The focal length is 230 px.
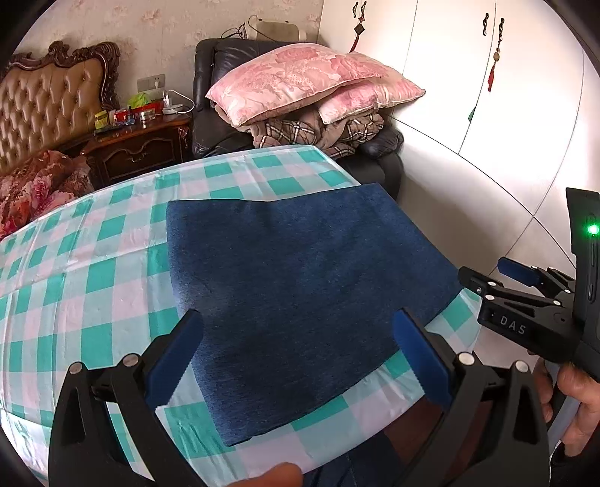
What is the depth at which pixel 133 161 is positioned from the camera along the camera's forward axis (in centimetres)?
80.5

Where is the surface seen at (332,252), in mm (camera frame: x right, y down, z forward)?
(40, 6, 270)

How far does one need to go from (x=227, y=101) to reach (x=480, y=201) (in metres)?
1.008

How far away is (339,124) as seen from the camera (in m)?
0.765

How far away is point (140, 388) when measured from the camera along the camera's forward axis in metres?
0.051

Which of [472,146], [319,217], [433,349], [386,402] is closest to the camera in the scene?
[433,349]

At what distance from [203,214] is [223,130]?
0.550 m

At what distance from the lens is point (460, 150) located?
2.293ft

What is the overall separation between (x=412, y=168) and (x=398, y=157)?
0.266ft

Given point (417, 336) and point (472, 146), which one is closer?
point (417, 336)

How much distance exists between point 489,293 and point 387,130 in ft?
3.133

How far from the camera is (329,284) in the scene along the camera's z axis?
0.789 feet

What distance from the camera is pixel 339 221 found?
302 mm

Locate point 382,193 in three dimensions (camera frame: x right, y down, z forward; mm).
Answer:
(130, -83, 336)

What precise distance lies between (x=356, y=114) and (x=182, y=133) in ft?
2.522

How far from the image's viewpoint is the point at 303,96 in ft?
2.051

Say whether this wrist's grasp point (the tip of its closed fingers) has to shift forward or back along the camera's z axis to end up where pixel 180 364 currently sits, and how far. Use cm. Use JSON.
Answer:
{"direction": "back", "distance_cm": 5.2}

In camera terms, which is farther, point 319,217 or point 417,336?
point 319,217

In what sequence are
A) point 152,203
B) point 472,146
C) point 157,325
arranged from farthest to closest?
point 472,146, point 152,203, point 157,325

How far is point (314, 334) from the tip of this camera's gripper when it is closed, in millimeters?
85

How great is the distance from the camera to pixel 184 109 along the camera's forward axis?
92.7 cm

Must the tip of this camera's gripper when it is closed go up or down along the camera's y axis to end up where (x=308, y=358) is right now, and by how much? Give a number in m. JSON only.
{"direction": "down", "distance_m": 0.062}

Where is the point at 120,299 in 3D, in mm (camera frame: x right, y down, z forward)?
(-223, 65, 222)

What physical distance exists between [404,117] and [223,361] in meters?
1.137

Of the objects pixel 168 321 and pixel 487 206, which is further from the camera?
pixel 487 206

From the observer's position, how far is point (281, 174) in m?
0.454

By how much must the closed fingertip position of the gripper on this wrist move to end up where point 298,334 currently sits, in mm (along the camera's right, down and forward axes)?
(0, 44, 69)
